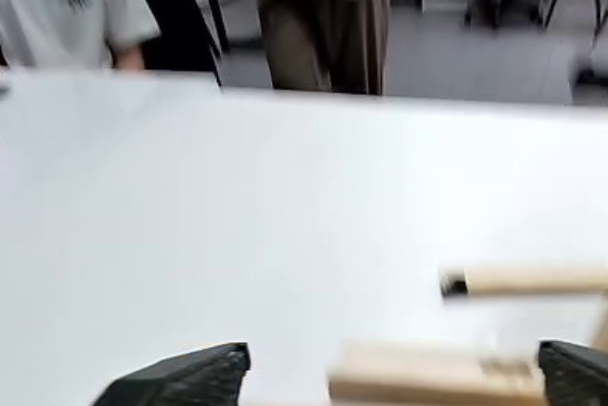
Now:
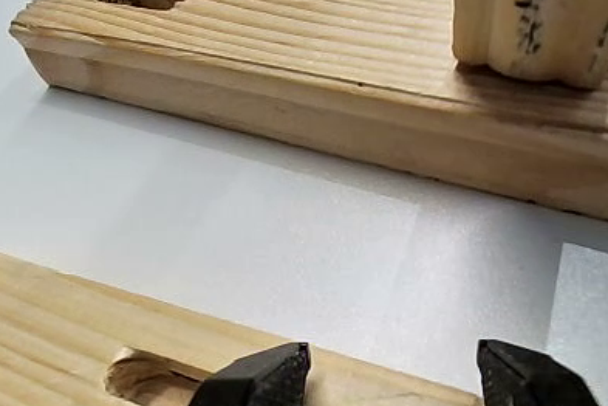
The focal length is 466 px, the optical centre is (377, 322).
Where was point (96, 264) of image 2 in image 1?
out of view
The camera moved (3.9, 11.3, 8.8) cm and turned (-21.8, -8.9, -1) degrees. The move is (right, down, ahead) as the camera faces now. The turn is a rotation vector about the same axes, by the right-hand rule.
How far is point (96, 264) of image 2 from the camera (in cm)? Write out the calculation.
In image 1: out of view, so can't triangulate
Estimated depth ≈ 14.9 cm
